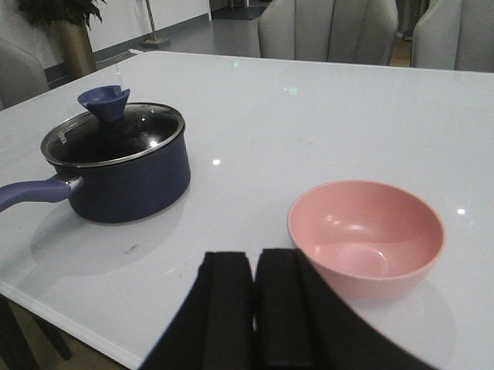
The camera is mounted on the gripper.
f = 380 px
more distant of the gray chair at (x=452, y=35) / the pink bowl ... the gray chair
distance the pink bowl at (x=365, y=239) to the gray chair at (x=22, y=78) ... 1.260 metres
